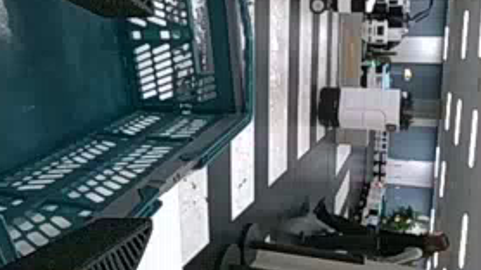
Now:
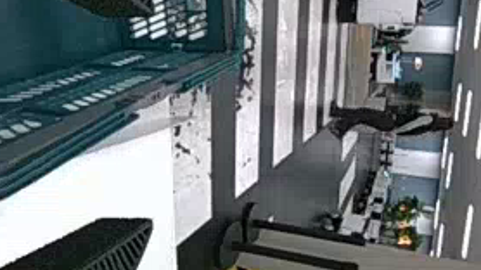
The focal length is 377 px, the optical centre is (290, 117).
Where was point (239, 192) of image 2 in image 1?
[236, 214]
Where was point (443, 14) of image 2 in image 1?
[430, 25]
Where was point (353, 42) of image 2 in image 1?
[343, 56]
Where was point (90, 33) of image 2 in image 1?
[101, 100]
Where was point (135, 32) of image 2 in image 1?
[144, 93]
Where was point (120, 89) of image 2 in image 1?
[139, 170]
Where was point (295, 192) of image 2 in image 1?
[291, 210]
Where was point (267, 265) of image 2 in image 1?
out of view
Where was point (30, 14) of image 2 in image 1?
[45, 92]
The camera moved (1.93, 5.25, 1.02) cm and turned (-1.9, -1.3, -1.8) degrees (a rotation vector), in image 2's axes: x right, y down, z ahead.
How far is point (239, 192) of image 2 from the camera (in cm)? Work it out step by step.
Same point in image 1: (236, 214)
Lens distortion: small
With the camera's turn undone = (236, 214) rotated by (1.9, 1.3, 1.8) degrees = (242, 199)
Disparity in y = 199 - 192 = 7 px, too small to triangulate
Estimated depth ≈ 268.0 cm
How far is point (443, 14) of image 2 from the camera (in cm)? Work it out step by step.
Same point in image 1: (430, 25)
Lens distortion: small
With the camera's turn undone = (430, 25) rotated by (1.9, 1.3, 1.8) degrees = (444, 15)
Disparity in x = 444 - 443 = 1 px, too small to triangulate
Estimated depth ≈ 1258.3 cm
